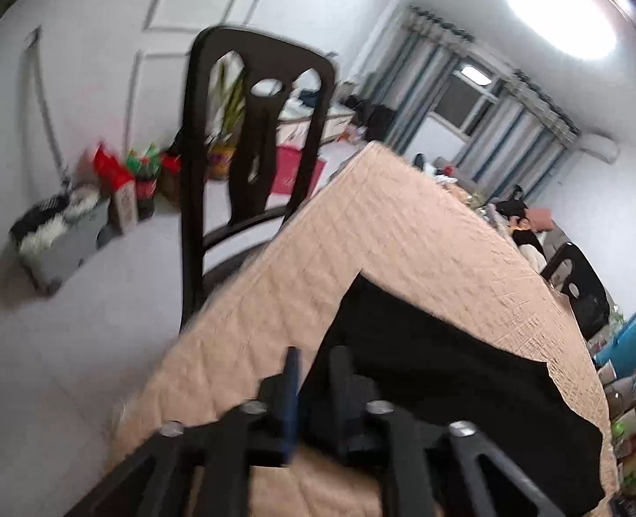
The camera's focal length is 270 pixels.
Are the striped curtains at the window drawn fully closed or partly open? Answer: Partly open.
How far away from the viewer does the beige quilted table cover seen at <383, 244> sit? Answer: 31.3 cm.
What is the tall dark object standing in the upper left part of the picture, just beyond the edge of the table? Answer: It is a dark chair with a cut-out backrest.
In terms of distance from the camera, does the black chair seen at <256, 155> exceed the spot at pixel <417, 306>? Return a boolean. Answer: True
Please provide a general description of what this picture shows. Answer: The picture shows a tilted view of a room in which a black cloth lies on a table with a beige quilted cover, with black gripper fingers in the foreground, dark chairs nearby, and a curtained window in the background.
